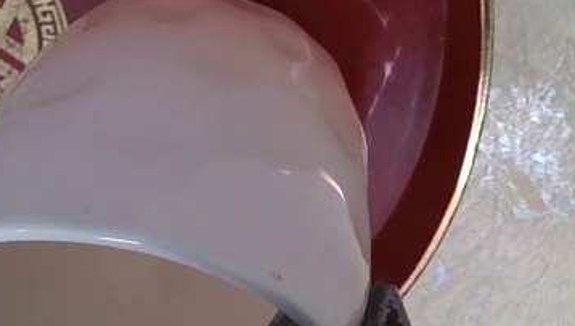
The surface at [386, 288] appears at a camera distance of 0.13 meters.
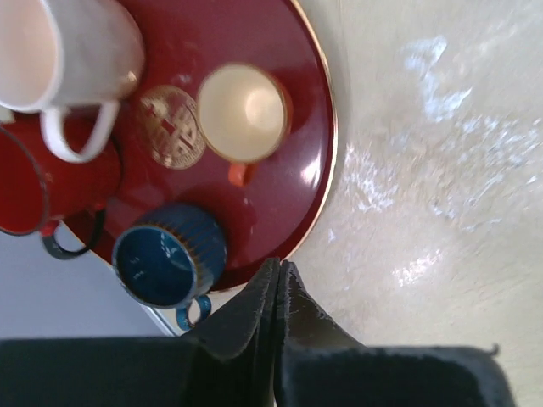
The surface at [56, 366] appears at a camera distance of 0.03 meters.
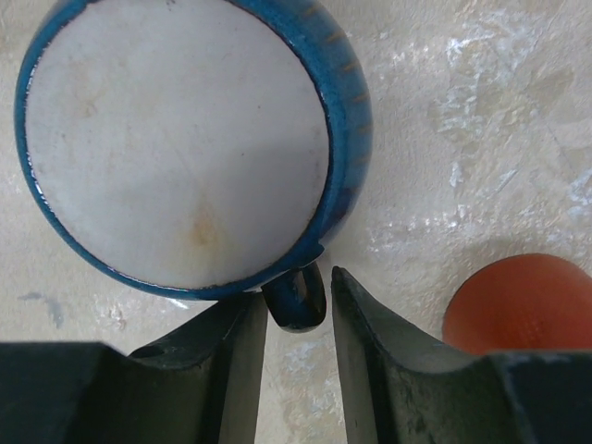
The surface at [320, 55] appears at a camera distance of 0.08 meters.
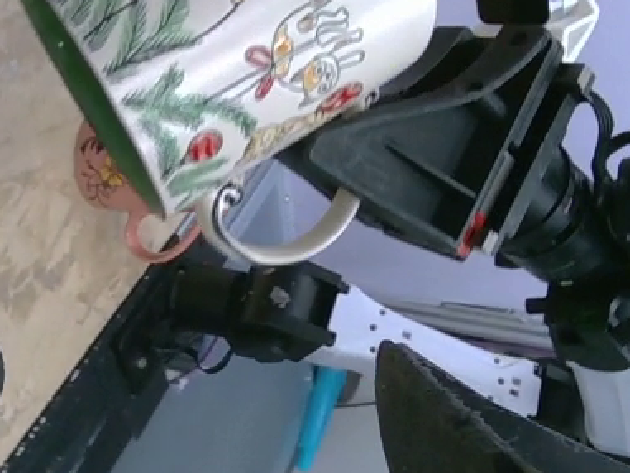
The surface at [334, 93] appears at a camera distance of 0.23 meters.
